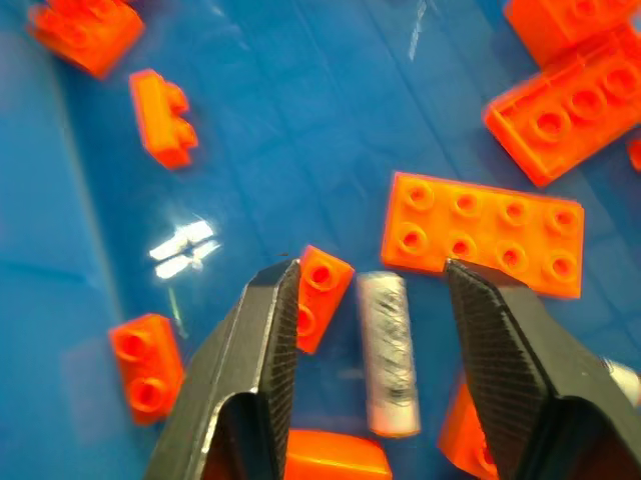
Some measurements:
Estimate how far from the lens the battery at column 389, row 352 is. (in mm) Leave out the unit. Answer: 119
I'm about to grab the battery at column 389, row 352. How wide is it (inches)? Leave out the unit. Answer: 0.6
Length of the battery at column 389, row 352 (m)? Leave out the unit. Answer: 0.049
